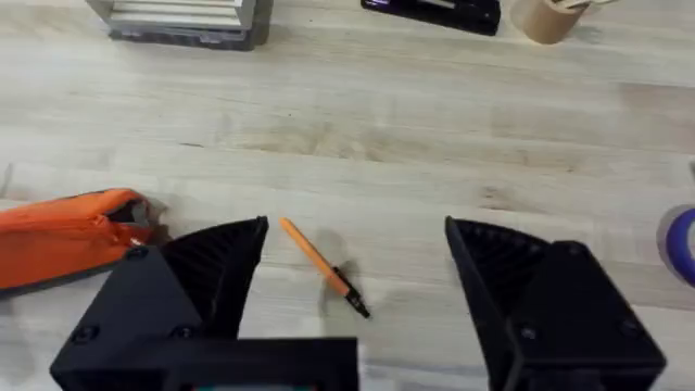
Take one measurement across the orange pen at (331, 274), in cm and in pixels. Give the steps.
Actual size: about 14.5 cm
Opposite edges: (283, 217), (368, 317)
Size in the image = sqrt((368 - 283)^2 + (317 - 217)^2) = 131 px
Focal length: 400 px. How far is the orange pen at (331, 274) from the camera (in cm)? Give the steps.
Distance from the camera = focal length * actual size / size in the image = 400 * 14.5 / 131 = 44.3 cm
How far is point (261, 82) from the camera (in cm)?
51.2
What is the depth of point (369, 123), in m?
0.492
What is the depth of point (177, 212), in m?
0.464
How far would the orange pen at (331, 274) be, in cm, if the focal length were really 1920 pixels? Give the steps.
Distance from the camera = focal length * actual size / size in the image = 1920 * 14.5 / 131 = 212.5 cm
